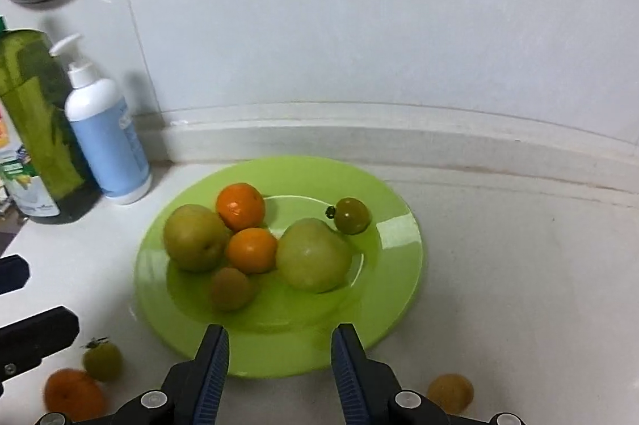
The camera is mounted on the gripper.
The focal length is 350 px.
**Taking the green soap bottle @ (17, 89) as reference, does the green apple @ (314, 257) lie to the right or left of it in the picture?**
right

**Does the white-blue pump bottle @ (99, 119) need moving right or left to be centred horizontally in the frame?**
right

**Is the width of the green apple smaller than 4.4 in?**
yep

